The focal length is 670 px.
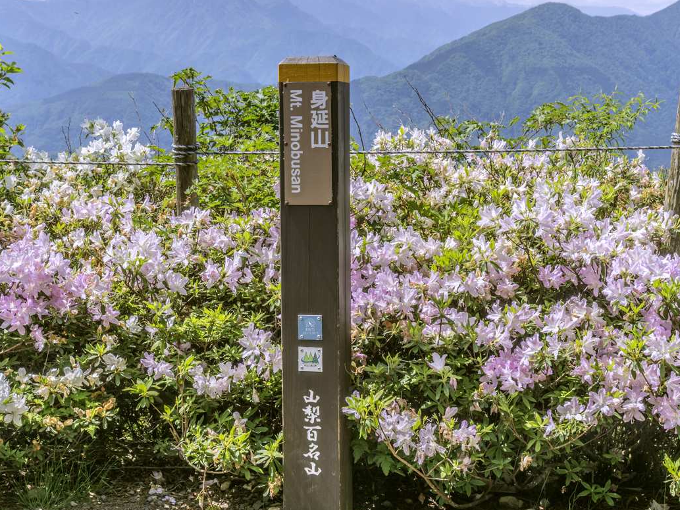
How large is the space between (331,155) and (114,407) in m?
1.48

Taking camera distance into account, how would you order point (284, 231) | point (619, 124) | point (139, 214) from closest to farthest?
point (284, 231) → point (139, 214) → point (619, 124)

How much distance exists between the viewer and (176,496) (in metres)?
2.86

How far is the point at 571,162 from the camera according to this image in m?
4.22

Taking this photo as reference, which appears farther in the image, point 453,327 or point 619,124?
point 619,124

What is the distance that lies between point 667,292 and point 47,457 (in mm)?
2609

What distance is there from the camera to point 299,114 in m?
2.33

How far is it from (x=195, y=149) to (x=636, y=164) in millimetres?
2568

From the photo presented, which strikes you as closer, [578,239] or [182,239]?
[578,239]

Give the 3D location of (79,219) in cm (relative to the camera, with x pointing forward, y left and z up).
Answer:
(337, 130, 18)

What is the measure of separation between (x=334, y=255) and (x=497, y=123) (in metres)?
2.60

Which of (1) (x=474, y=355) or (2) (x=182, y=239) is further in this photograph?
(2) (x=182, y=239)

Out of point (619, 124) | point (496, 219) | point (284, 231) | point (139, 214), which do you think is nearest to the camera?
point (284, 231)

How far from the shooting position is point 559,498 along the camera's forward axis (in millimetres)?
2828

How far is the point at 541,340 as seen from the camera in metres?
2.57

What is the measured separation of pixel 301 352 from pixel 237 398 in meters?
0.47

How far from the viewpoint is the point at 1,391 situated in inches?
101

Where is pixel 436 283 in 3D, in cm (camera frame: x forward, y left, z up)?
(258, -37, -11)

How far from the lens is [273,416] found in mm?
2822

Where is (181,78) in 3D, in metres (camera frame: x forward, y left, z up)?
(5.09, 1.20, 1.34)

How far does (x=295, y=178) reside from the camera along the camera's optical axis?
2.38 metres

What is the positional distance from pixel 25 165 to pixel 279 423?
2503 millimetres

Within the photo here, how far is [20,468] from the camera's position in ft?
9.55
